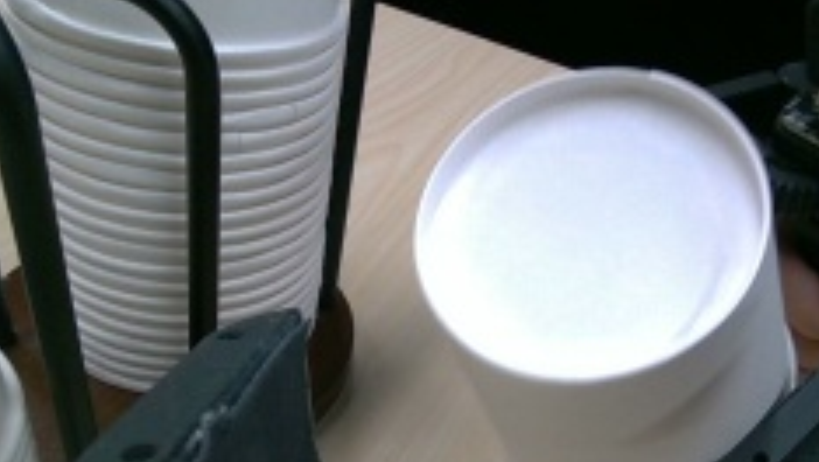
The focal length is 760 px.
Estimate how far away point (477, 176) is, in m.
0.123
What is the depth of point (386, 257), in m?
0.303
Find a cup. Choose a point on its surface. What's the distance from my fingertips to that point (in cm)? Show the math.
Where the fingertips would meet: at (573, 356), depth ≈ 11.4 cm
Cup: at (596, 267), depth ≈ 11.2 cm
Forward = object depth − fingertip depth = 11.2 − 11.4 = -0.2 cm
Right of the fingertips ≈ 0.3 cm
Down from the fingertips ≈ -1.3 cm
Distance = √(forward² + right² + down²) = √((-0.2)² + 0.3² + (-1.3)²) = 1.3 cm
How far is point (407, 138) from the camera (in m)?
0.388
